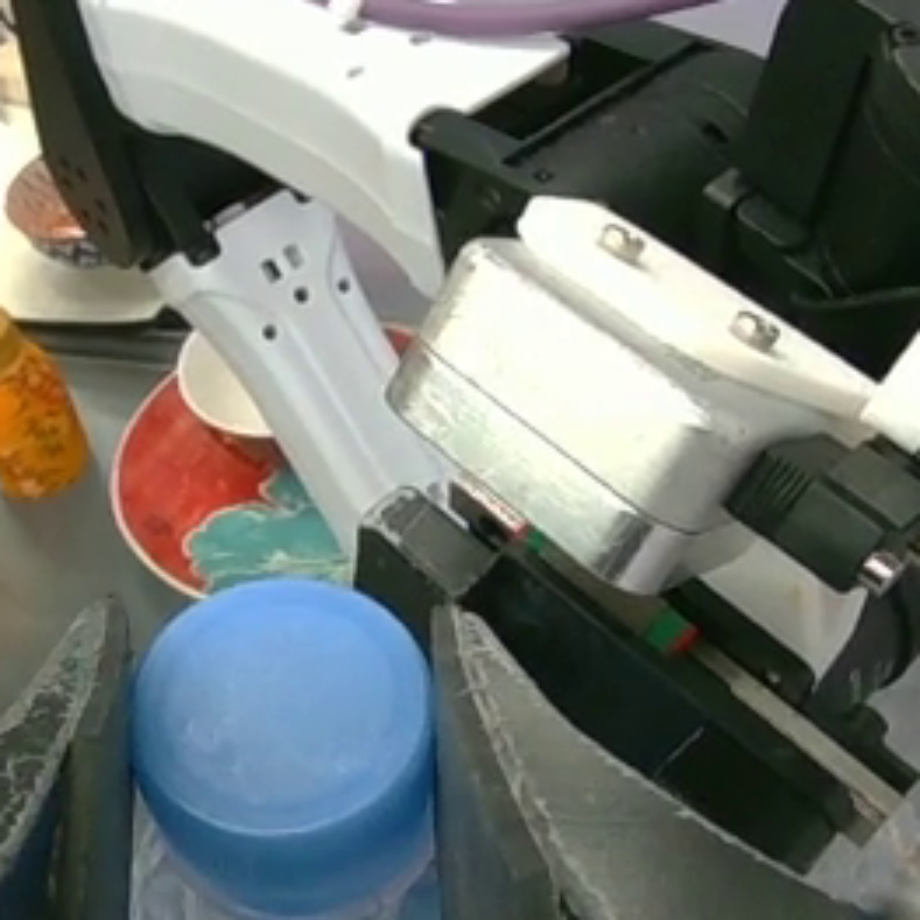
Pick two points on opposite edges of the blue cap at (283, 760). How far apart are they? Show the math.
Real span: about 3.4 cm
Edges: (283, 582), (283, 918)
Apparent span = 918 - 582 = 336 px
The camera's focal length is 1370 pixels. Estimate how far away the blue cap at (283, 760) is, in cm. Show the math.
Distance = focal length * real span / apparent span = 1370 * 3.4 / 336 = 13.9 cm
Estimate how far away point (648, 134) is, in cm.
28.7
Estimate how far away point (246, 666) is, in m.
0.139
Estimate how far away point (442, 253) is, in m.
0.322
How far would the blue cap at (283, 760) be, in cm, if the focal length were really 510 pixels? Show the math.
Distance = focal length * real span / apparent span = 510 * 3.4 / 336 = 5.2 cm
